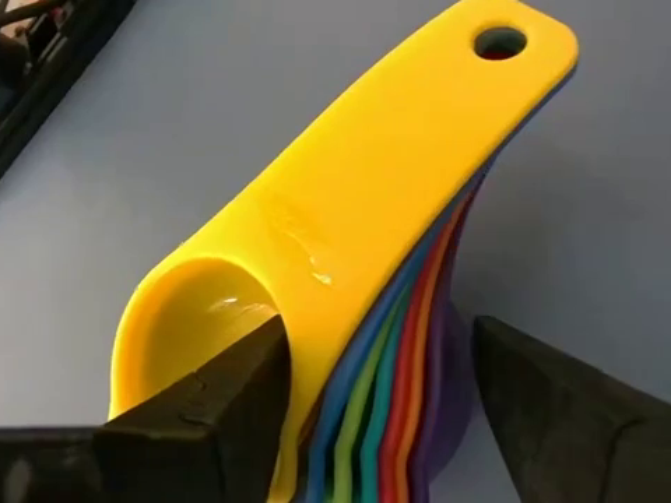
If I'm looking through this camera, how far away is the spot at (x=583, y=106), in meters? The camera is 0.141 meters from the spot at (x=583, y=106).
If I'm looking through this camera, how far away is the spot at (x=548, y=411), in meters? The camera is 0.073 meters from the spot at (x=548, y=411).
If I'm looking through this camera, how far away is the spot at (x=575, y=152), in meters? The camera is 0.139 meters from the spot at (x=575, y=152).
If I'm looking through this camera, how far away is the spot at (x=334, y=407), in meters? The camera is 0.083 meters from the spot at (x=334, y=407).
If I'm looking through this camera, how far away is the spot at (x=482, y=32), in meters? The camera is 0.089 meters from the spot at (x=482, y=32).
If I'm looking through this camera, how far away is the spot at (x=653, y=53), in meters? The camera is 0.135 meters from the spot at (x=653, y=53).
